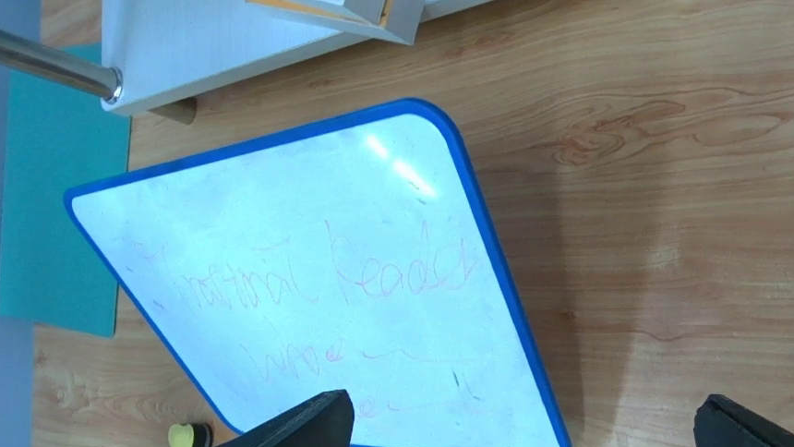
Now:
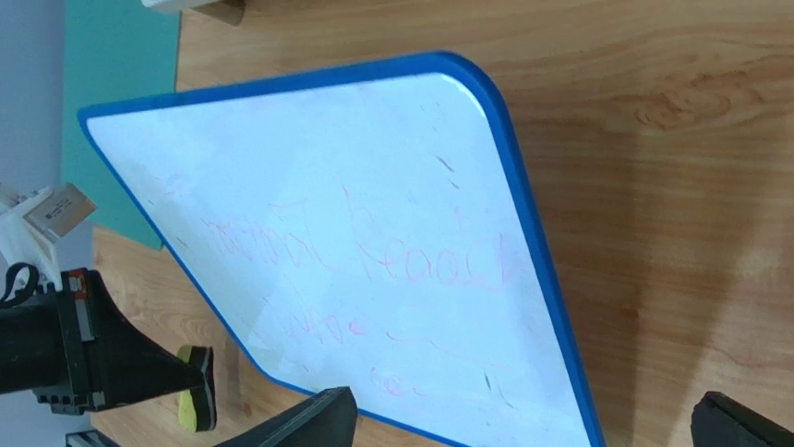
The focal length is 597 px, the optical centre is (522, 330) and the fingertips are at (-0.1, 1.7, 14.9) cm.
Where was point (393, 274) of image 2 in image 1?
[369, 293]
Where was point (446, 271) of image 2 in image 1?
[416, 280]
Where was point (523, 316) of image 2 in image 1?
[484, 307]
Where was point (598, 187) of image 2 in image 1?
[529, 217]
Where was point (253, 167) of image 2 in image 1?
[239, 217]
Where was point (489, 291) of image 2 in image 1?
[454, 290]
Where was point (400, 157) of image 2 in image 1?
[375, 185]
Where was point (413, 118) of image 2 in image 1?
[386, 151]
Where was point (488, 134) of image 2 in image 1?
[448, 154]
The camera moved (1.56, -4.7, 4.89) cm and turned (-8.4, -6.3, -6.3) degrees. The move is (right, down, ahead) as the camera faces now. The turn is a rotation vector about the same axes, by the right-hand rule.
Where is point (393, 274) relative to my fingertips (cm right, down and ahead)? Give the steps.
Same point in image 1: (369, 293)
Lens distortion: small
With the camera's turn undone = (369, 293) rotated by (8.4, 6.3, 6.3) degrees = (445, 192)
Parallax in y = 192 - 274 = -82 px
Pixels from centre = 192 - 330 = -138 px
Depth = (focal length · move down - pixels from centre · move ahead) / parallax = (597 · (-4.7) - (-138) · 4.89) / (-82) = (-2805.9 - (-674.82)) / (-82) = -2131.08 / (-82) = 26.0 cm
Right of the camera = (x - centre x) · depth / focal length = (393 - 522) · 26.0 / 597 = -5.6 cm
Down from the camera = (y - centre y) · depth / focal length = (274 - 330) · 26.0 / 597 = -2.4 cm
From the fingertips = (right, down, depth) - fingertips = (-5.6, -2.4, 26.0) - (-0.1, 1.7, 14.9) = (-5.5, -4.1, 11.1) cm
Would closing now pinch that exact spot? no
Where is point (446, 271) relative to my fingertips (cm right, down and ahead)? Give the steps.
Same point in image 1: (416, 280)
Lens distortion: small
With the camera's turn undone = (416, 280) rotated by (8.4, 6.3, 6.3) degrees = (492, 183)
Parallax in y = 183 - 271 = -88 px
Pixels from centre = 183 - 330 = -147 px
Depth = (focal length · move down - pixels from centre · move ahead) / parallax = (597 · (-4.7) - (-147) · 4.89) / (-88) = (-2805.9 - (-718.83)) / (-88) = -2087.07 / (-88) = 23.7 cm
Right of the camera = (x - centre x) · depth / focal length = (446 - 522) · 23.7 / 597 = -3.0 cm
Down from the camera = (y - centre y) · depth / focal length = (271 - 330) · 23.7 / 597 = -2.3 cm
From the fingertips = (right, down, depth) - fingertips = (-3.0, -2.3, 23.7) - (-0.1, 1.7, 14.9) = (-2.9, -4.0, 8.8) cm
Would closing now pinch that exact spot? no
